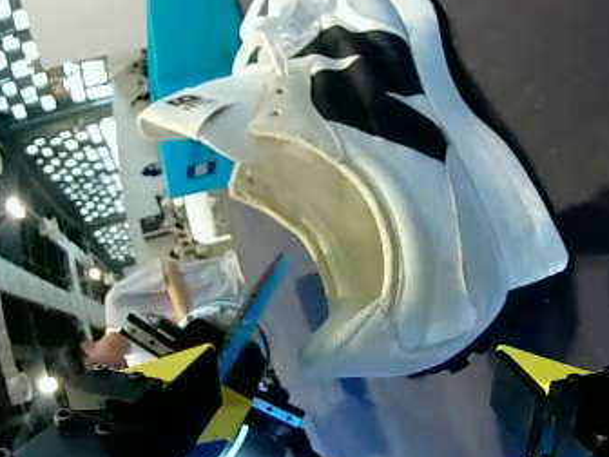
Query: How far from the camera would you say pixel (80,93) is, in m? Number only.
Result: 5.851
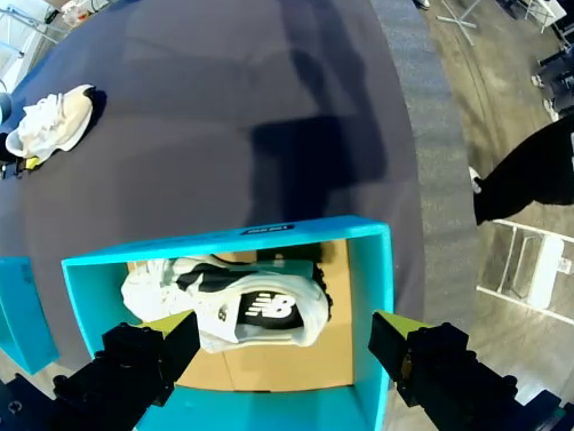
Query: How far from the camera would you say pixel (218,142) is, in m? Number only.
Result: 0.327
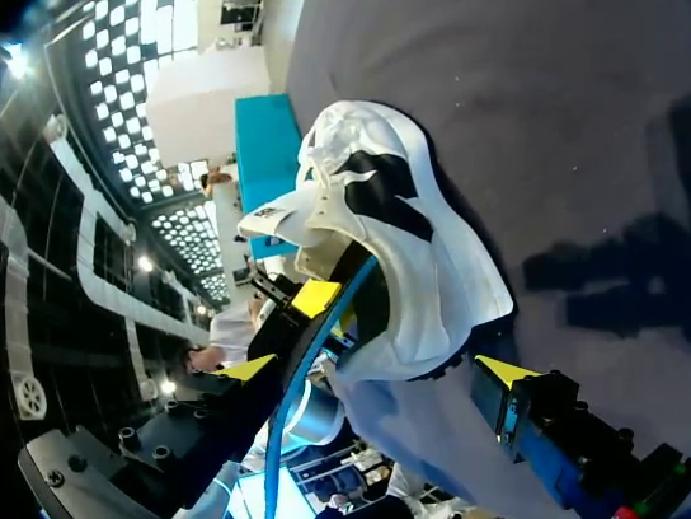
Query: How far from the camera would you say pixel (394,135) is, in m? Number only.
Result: 0.201
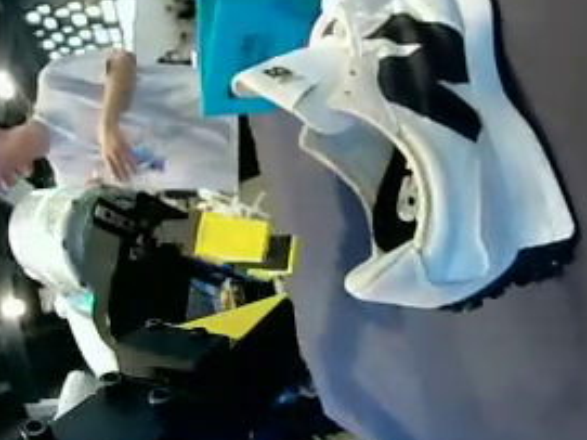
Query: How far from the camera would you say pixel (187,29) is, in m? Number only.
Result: 7.114
